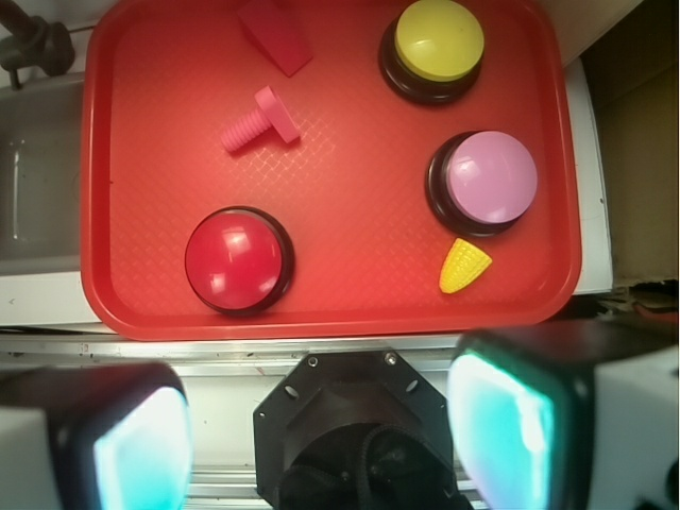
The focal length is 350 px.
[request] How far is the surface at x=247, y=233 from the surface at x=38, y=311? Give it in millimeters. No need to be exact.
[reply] Approx. 201 mm.
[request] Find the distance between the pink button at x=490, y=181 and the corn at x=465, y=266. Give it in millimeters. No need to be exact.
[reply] Approx. 67 mm.
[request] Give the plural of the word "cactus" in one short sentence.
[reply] The plural of "cactus" is "cacti" or "cactuses".
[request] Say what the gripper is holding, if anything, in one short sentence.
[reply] The gripper isn't holding anything.
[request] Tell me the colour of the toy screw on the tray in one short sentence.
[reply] The toy screw is pink.
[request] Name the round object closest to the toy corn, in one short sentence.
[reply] The pinkish-purple button is closest to the toy corn.
